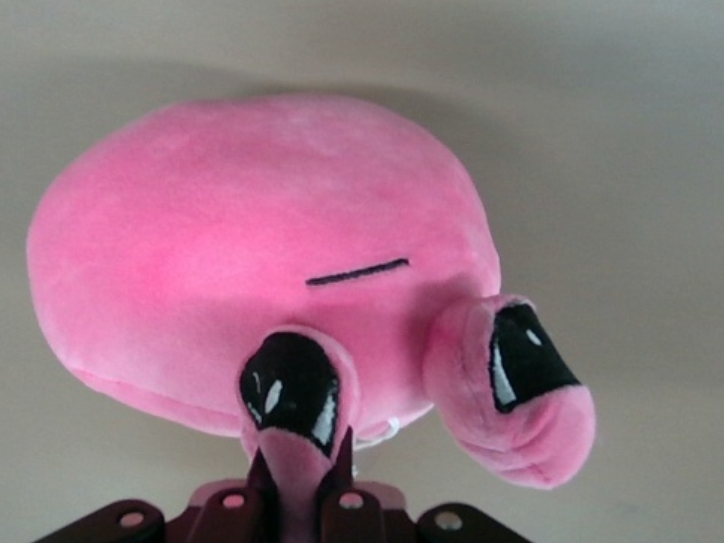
Find the toy and give the pixel.

(264, 255)

What's the distance from my viewpoint to point (211, 63)? Measure in centimetres. A rough figure will do. Digits only.

33

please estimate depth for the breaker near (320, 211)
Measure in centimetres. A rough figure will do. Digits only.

No breaker in view.

